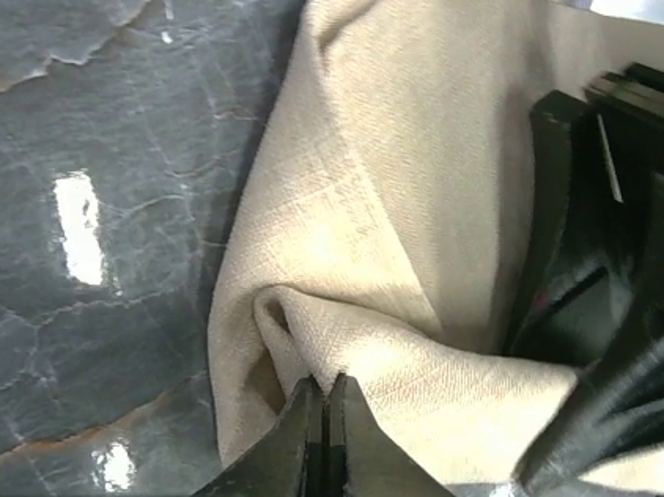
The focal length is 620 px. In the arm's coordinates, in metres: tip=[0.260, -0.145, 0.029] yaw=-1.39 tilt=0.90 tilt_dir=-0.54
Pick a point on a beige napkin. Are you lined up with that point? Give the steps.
Beige napkin: at (379, 235)
Where the gripper would land if lowered straight down: (274, 368)
Gap right in the picture ≈ 0.024 m
Gap up in the picture ≈ 0.036 m
Picture right, in the arm's axes = (cos(yaw), sin(yaw)) = (cos(-1.39), sin(-1.39)) = (0.180, -0.984)
Picture up, in the arm's axes = (-sin(yaw), cos(yaw)) = (0.984, 0.180)
Move = gap right × picture right + gap up × picture up = 0.024 × (0.180, -0.984) + 0.036 × (0.984, 0.180) = (0.040, -0.017) m
New position = tip + move = (0.260, -0.145) + (0.040, -0.017) = (0.300, -0.162) m
Length of the move = √(0.040² + (-0.017)²) = 0.043 m
Lined up (within 0.02 m)? 0.043 ≥ 0.02, so no
